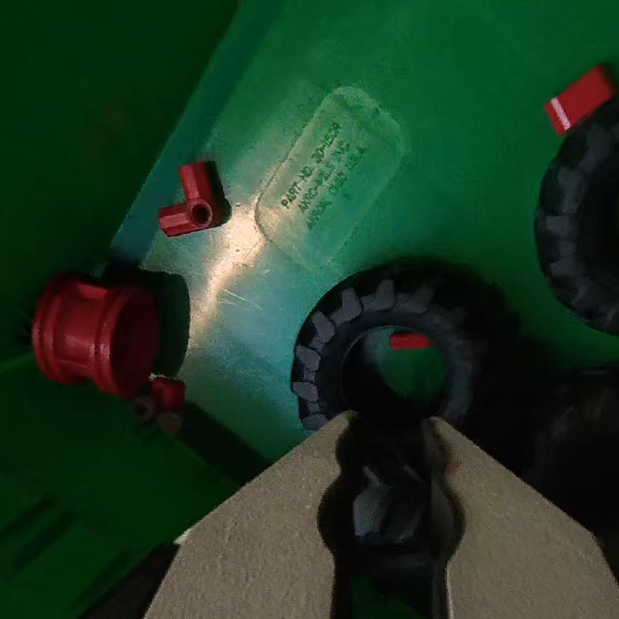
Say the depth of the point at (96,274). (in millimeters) 204 millimeters
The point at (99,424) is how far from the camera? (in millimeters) 195 millimeters
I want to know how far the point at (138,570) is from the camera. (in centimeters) 8.8 centimeters
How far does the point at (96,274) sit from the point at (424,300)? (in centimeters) 9.9 centimeters
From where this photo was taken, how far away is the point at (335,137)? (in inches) 7.2 inches
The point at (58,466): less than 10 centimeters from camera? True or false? false
